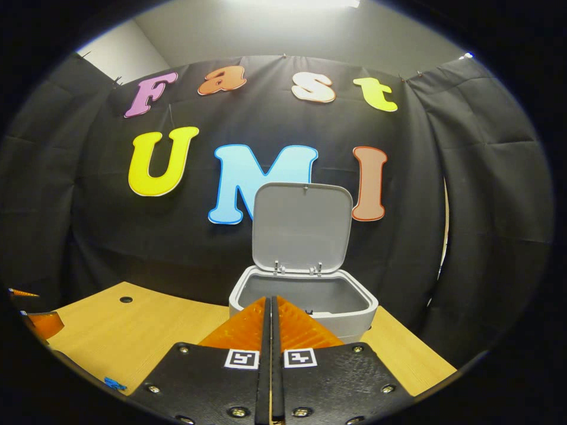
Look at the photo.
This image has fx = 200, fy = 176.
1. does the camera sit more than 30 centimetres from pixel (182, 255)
Yes
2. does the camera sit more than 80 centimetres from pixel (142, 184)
No
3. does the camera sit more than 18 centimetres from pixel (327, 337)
No
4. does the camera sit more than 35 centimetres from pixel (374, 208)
Yes
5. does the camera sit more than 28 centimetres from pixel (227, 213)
Yes
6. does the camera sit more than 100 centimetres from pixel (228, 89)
No
